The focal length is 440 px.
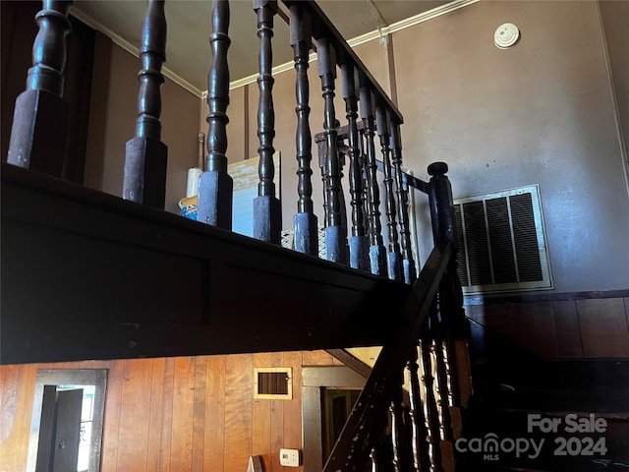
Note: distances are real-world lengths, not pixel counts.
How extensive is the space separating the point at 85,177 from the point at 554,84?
3.22 metres

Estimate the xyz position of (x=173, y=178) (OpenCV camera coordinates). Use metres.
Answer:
(-1.25, -0.51, 3.87)

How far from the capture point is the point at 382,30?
334 centimetres

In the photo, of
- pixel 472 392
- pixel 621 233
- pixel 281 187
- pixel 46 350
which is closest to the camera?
pixel 46 350

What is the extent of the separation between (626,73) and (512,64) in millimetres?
635

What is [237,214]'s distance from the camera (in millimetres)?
3738

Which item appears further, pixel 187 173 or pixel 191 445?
pixel 187 173

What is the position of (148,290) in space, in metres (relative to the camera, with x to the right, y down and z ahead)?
(-0.26, 0.08, 0.68)

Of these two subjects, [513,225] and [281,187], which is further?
[281,187]

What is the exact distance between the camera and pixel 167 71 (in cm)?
383

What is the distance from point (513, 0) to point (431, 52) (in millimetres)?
584

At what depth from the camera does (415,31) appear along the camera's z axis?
324 centimetres

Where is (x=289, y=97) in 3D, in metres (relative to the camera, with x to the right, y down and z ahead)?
(-0.21, -1.18, 3.74)

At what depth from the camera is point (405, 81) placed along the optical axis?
3.21 m

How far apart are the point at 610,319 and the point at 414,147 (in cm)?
158

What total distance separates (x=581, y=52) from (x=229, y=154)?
2737 mm

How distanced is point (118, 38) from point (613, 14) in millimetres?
3412

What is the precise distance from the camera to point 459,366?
1.66m

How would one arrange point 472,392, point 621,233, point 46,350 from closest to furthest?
point 46,350
point 472,392
point 621,233

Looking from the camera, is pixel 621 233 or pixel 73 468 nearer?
pixel 621 233

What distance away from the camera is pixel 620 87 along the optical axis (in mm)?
2469

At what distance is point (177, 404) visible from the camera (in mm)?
2877

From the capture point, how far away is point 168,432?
2867mm
